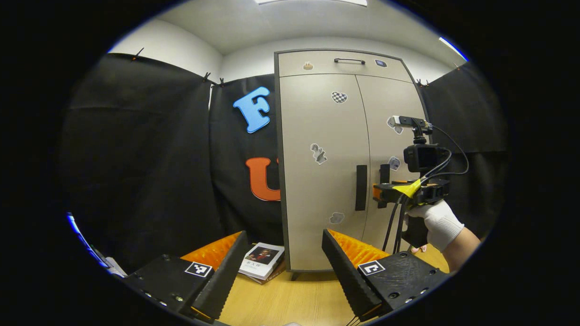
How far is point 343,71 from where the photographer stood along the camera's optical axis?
0.396 meters

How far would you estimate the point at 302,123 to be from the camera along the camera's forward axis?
1.378 feet

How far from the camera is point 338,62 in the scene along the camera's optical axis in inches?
15.53

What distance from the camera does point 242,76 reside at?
1180 millimetres

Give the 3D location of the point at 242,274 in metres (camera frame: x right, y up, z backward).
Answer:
(-0.206, -0.550, -0.458)

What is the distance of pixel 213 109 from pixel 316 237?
106.5 cm

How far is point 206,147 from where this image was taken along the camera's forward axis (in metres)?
0.876

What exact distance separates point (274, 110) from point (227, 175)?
56.7 cm

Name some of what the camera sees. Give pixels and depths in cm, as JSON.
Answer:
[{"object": "handle", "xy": [350, 61], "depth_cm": 38.8}, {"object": "book", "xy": [262, 260], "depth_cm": 53.1}, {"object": "beige shoe cabinet", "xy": [318, 137], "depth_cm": 41.7}]

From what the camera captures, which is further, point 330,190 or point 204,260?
point 330,190

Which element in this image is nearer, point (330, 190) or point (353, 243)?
point (353, 243)

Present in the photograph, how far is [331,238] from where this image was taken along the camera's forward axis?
11.8 centimetres

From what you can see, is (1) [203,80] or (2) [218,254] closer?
(2) [218,254]

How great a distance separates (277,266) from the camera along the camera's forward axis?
0.549 m

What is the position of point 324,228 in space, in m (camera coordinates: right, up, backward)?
(0.111, -0.237, -0.435)

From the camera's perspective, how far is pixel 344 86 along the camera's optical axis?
0.399 metres

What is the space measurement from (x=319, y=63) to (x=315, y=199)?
0.511m

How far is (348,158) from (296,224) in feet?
0.925
